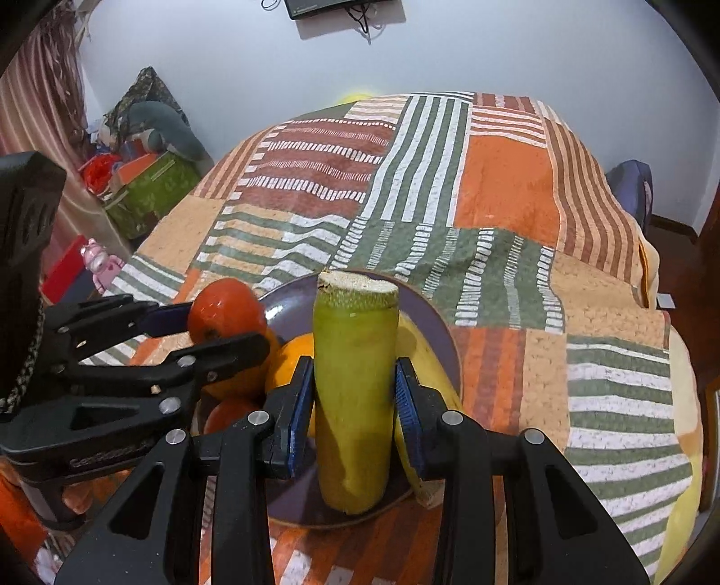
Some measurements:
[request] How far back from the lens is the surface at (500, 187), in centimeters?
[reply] 25 centimeters
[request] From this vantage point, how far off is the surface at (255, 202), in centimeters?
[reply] 33 centimeters
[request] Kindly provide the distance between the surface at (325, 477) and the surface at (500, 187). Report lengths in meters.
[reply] 0.30 meters
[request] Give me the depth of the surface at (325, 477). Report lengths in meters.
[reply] 0.10 meters
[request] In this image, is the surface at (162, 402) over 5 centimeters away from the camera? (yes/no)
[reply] Yes
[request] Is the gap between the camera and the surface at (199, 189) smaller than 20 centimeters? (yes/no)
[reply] No
